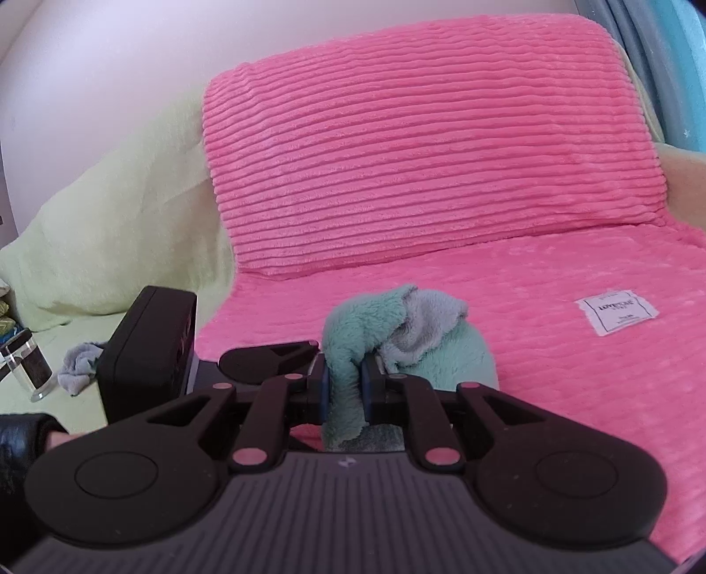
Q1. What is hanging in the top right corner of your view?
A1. A blue curtain

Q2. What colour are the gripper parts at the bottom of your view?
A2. Black

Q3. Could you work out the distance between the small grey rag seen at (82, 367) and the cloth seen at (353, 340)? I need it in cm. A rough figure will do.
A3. 57 cm

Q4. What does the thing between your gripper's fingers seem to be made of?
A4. It seems to be made of soft, fluffy fabric.

